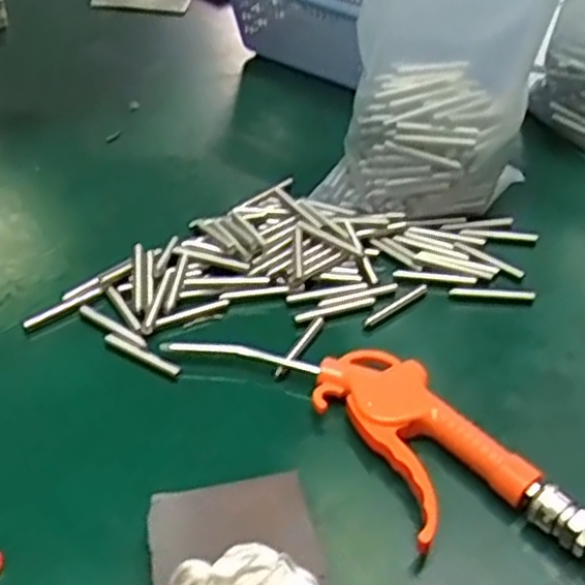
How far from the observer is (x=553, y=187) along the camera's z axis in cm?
73.4

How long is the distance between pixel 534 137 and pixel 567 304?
0.155 meters

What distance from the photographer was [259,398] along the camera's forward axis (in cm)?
51.1

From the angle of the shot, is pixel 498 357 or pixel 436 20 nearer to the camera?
pixel 498 357

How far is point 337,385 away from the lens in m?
0.489

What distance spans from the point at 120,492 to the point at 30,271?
0.179m

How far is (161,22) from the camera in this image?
980mm

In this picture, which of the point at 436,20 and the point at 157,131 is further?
the point at 157,131

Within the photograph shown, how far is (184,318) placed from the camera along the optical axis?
0.554 meters

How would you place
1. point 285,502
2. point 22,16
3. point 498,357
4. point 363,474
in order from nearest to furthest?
point 285,502 → point 363,474 → point 498,357 → point 22,16

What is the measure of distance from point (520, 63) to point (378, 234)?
0.517 ft

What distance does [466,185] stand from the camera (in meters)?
0.609

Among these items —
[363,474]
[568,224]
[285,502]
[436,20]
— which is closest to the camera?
[285,502]

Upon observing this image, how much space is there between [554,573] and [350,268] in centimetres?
25.4

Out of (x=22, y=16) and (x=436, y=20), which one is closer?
(x=436, y=20)

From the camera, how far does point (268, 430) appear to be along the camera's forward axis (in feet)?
1.645

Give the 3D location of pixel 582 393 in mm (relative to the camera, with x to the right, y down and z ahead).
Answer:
(179, 62, 501)

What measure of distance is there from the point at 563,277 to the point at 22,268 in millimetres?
457

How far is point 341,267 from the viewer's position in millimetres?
592

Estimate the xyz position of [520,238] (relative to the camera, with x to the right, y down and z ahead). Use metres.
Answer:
(0.173, -0.041, 0.621)

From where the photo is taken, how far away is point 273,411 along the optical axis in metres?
0.504

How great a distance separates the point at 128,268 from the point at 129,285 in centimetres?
1.4

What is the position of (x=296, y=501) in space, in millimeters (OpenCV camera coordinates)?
(2, 105, 410)
